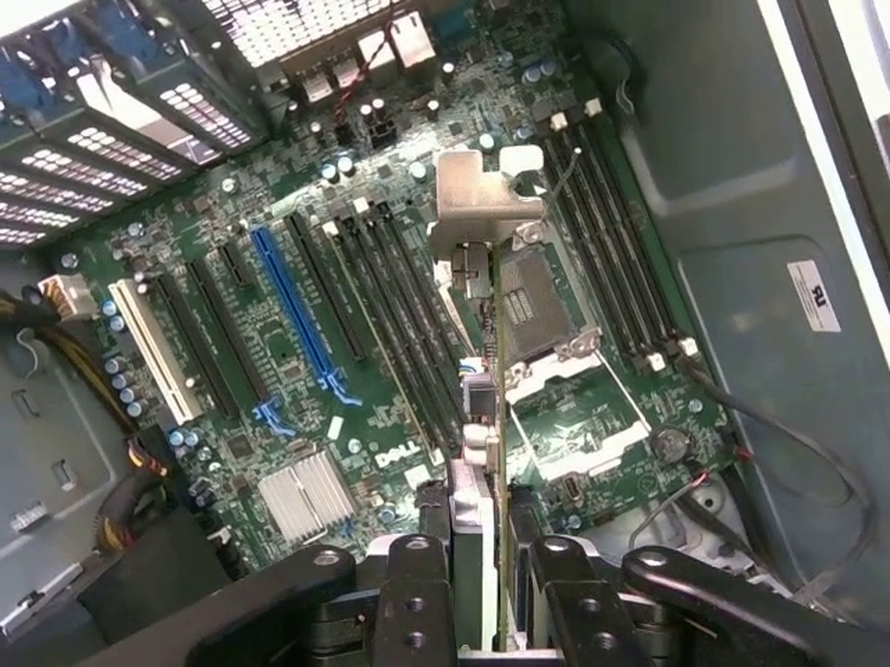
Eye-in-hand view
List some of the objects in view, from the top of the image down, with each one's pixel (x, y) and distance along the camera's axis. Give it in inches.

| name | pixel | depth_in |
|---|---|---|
| black cable | [630, 89] | 11.1 |
| black RAM module | [302, 239] | 11.9 |
| black RAM module | [202, 278] | 11.9 |
| black RAM module | [178, 307] | 12.0 |
| silver heatsink | [305, 498] | 12.4 |
| black cable | [687, 505] | 13.5 |
| black cable | [116, 512] | 9.9 |
| black cable | [754, 530] | 13.8 |

